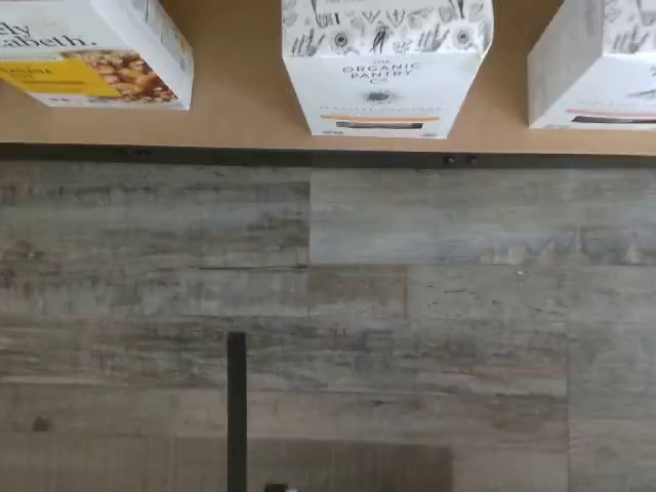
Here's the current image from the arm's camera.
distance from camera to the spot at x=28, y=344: 0.626m
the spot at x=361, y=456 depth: 0.596m
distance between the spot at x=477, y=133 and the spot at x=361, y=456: 0.320m
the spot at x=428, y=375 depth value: 0.596m
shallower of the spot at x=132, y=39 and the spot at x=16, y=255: the spot at x=132, y=39
